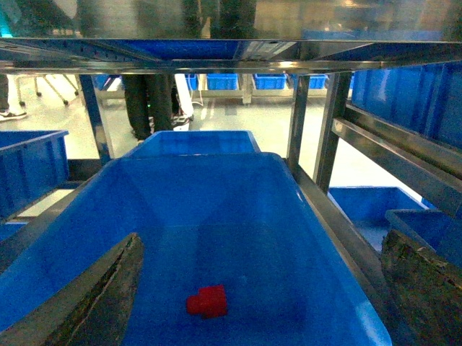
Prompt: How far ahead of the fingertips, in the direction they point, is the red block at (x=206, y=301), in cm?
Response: 19.2 centimeters

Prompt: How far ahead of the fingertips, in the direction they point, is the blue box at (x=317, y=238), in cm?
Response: 17.2 centimeters

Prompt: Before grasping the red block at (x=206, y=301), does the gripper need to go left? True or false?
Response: true

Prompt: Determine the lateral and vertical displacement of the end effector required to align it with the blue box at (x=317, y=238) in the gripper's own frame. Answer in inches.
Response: right 3.2 inches / down 5.8 inches

